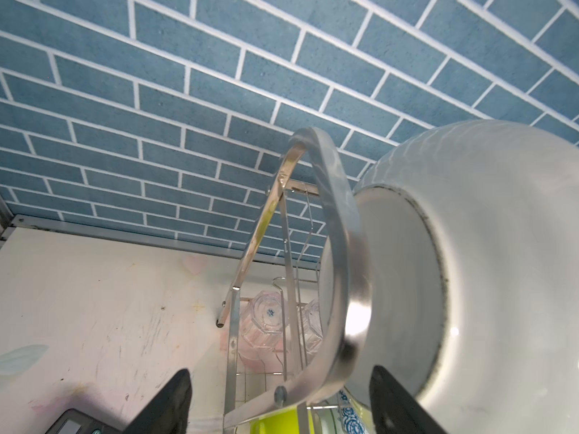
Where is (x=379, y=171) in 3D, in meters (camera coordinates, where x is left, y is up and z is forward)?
(-0.056, 0.026, 0.158)

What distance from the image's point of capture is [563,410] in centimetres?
7.5

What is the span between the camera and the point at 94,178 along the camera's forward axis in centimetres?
41.7

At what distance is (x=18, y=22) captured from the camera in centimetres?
27.0

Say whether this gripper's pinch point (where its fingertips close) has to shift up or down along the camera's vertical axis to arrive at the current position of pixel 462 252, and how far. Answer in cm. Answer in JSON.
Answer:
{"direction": "up", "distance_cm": 4.4}

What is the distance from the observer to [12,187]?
410 millimetres

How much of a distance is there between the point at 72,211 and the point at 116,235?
0.09 meters

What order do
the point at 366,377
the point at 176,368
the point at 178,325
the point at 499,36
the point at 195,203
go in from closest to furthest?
the point at 366,377, the point at 499,36, the point at 176,368, the point at 178,325, the point at 195,203

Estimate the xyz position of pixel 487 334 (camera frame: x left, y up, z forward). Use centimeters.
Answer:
(-7.2, -4.0, 8.8)

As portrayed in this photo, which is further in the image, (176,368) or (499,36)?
(176,368)

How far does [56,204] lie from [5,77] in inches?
8.69

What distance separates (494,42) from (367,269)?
1.306 ft

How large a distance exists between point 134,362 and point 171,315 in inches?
3.39

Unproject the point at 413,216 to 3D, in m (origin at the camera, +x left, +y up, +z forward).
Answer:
(-0.059, -0.001, 0.119)

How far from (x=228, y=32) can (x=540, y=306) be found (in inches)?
13.77

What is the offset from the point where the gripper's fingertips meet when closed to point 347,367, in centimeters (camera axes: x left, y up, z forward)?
(-2.8, 0.1, 0.7)

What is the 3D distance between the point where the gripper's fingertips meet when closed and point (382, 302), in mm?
70

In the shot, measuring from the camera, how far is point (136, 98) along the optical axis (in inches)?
13.28

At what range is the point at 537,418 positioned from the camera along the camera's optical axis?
0.08 metres

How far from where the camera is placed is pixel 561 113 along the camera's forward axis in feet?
1.40

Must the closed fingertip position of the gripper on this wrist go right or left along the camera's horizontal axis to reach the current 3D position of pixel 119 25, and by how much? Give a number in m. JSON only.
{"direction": "left", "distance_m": 0.186}

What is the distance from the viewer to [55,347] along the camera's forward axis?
13.35 inches

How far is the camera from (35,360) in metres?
0.32

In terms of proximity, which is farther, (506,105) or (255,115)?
(506,105)

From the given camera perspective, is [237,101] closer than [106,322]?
Yes

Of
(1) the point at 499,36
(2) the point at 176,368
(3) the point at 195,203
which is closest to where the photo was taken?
(1) the point at 499,36

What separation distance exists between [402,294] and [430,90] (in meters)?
0.36
